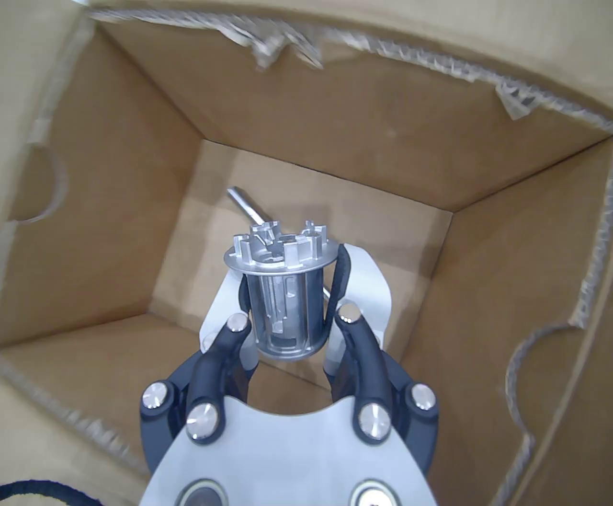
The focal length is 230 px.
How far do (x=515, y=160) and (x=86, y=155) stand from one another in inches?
11.04

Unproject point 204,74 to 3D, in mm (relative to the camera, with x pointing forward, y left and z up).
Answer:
(154, 64, 127)

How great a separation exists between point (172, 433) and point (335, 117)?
0.179 m

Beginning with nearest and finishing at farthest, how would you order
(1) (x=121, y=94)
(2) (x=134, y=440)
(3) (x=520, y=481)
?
(3) (x=520, y=481) < (2) (x=134, y=440) < (1) (x=121, y=94)

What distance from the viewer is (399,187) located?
217 millimetres

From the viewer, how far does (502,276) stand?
0.137m

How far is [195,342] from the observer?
245mm

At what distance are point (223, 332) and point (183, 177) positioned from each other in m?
0.233

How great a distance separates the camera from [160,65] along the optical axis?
6.06 inches

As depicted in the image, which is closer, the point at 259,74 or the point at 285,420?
the point at 285,420

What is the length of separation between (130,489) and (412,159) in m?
0.254

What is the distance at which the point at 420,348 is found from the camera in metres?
0.209

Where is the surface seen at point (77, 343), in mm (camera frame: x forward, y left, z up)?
(173, 168, -66)

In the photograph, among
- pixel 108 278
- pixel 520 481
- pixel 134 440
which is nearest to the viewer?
pixel 520 481

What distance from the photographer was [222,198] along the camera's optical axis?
26.5 centimetres

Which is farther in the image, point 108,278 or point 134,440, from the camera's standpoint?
point 108,278

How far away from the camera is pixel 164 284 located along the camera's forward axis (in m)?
0.272

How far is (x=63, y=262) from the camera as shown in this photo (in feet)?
0.538

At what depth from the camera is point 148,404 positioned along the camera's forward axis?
6.6 centimetres

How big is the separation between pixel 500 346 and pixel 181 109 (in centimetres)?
30.3

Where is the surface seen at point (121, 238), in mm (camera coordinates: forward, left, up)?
(207, 158, 16)

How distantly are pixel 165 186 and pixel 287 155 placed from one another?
0.129 metres

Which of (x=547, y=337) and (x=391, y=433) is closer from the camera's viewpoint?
(x=391, y=433)
